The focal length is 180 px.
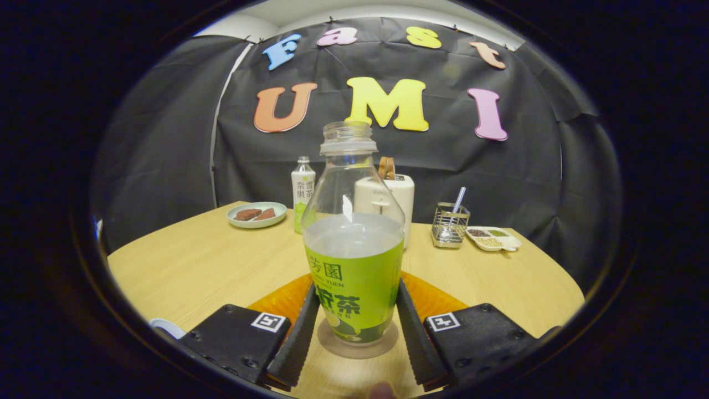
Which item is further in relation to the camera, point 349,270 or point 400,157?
point 400,157

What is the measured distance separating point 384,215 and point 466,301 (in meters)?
0.26

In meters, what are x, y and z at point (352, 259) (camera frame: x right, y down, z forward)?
(-0.004, 0.035, 0.091)

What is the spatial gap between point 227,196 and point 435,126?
1.06 m

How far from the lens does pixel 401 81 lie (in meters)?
0.55

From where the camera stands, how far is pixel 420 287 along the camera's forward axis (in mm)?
114

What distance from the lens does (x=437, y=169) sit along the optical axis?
61.3 centimetres

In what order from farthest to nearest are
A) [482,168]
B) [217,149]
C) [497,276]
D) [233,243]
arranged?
[217,149], [482,168], [233,243], [497,276]

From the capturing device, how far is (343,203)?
9.9 cm

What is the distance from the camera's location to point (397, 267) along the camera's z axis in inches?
4.27

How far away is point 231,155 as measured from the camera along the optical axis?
0.71m

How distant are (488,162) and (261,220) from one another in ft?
2.77

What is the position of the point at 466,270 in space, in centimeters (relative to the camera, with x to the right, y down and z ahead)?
(21.8, 15.8, 29.0)

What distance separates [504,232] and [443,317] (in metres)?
0.56

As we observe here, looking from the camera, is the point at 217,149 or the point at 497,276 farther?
the point at 217,149

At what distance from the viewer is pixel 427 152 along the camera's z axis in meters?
0.61

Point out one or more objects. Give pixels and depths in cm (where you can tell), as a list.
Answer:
- straw (450,224): 42.5 cm
- cup (165,327)
- orange mat (279,302): 9.1 cm
- wooden table (188,266)
- uncapped clear bottle (354,266)
- round brownish coaster (332,344)

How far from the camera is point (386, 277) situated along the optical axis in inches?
3.98
